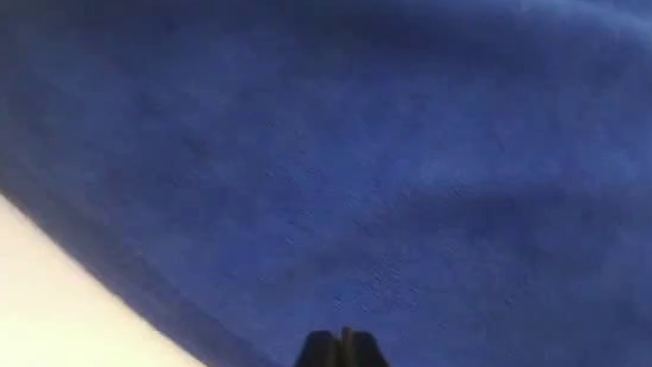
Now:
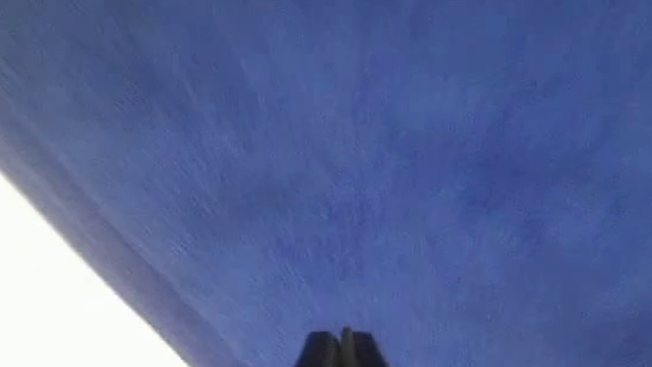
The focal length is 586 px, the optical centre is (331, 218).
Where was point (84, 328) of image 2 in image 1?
out of view
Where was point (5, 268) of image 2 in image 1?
out of view
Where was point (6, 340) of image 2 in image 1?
out of view
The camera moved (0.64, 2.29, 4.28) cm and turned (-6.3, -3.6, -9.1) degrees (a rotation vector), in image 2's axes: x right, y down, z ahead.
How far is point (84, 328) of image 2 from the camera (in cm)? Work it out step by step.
In image 1: out of view, so can't triangulate
Estimated depth ≈ 16.5 cm
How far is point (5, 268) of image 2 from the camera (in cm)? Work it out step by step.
In image 1: out of view, so can't triangulate
Estimated depth ≈ 15.9 cm
